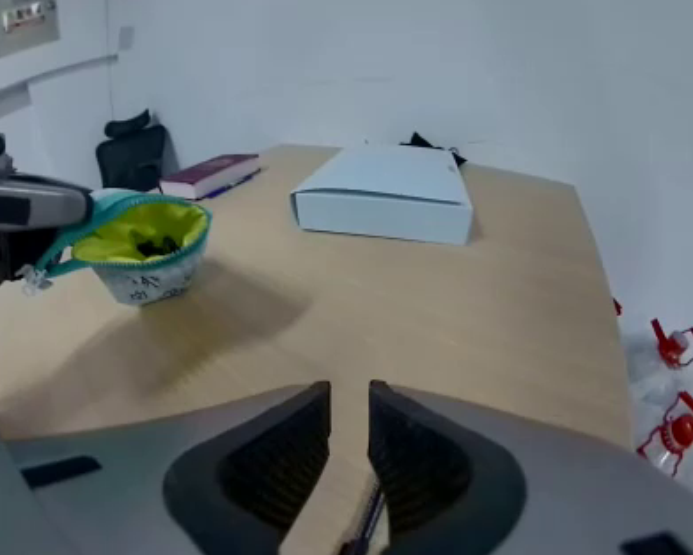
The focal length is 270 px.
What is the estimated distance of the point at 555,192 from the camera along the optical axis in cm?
48.6

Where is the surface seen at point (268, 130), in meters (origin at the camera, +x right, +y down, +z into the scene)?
(-0.320, -0.591, 0.966)

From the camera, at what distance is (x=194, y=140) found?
4.225 feet

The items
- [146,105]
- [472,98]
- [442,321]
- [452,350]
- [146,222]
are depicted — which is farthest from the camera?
[146,105]

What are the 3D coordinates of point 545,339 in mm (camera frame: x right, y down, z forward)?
(186, 62, 217)

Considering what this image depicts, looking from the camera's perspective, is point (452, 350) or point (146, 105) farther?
point (146, 105)

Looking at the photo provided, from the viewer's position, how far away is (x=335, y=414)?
0.186 metres

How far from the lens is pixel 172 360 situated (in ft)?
0.730

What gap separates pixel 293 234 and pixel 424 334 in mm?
242

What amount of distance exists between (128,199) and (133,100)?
2113 mm

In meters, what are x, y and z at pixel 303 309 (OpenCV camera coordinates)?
(-0.043, 0.033, 0.271)

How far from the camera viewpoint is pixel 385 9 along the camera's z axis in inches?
19.87

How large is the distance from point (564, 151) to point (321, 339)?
27.44 inches

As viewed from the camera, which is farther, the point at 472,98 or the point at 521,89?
the point at 472,98

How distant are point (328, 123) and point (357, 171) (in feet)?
1.767

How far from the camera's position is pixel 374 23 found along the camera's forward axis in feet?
1.781

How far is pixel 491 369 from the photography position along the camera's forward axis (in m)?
0.202

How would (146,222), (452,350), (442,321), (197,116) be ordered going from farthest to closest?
(197,116) > (442,321) > (452,350) > (146,222)

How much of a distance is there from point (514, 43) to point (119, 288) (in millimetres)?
837

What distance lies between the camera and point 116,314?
0.875 ft

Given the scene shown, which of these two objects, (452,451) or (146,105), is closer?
(452,451)

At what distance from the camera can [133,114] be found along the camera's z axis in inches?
54.01

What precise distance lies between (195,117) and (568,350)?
167.3 centimetres
